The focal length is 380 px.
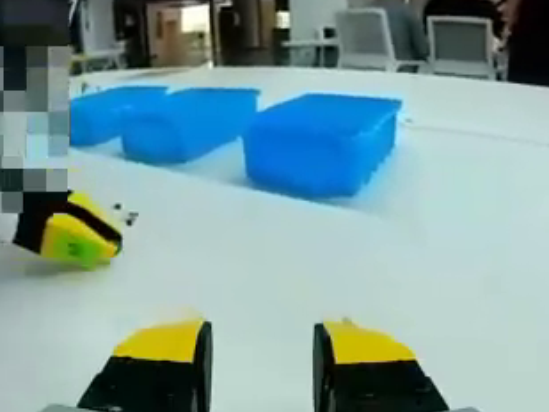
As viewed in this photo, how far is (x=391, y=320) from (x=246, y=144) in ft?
0.69

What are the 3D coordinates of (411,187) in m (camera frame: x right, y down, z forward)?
(0.121, -0.014, 0.317)

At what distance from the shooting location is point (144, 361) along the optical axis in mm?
82

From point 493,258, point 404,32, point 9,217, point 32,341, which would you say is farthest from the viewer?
point 404,32

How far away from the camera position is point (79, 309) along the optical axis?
0.610 ft

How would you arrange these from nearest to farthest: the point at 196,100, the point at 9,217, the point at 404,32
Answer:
the point at 9,217
the point at 196,100
the point at 404,32

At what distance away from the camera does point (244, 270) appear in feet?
0.73

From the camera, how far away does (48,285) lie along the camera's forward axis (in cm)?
20.2

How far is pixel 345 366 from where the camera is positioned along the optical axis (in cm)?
8.5

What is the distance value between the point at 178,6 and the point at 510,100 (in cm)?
440.9

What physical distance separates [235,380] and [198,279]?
78mm

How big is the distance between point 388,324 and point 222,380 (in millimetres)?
83

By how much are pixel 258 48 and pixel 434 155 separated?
14.809 feet

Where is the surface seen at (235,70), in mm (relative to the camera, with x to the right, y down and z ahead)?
(-128, -443, 1165)

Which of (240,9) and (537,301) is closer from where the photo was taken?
(537,301)

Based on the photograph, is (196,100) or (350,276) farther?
(196,100)

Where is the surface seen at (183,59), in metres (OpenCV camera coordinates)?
(-1.131, -1.801, 4.299)

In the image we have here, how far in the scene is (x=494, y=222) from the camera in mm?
248

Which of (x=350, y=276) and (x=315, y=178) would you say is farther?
(x=315, y=178)

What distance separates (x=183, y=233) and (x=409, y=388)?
0.21m

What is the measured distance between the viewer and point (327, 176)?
0.996ft

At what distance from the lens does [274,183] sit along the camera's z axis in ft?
1.09

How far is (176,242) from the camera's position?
252mm
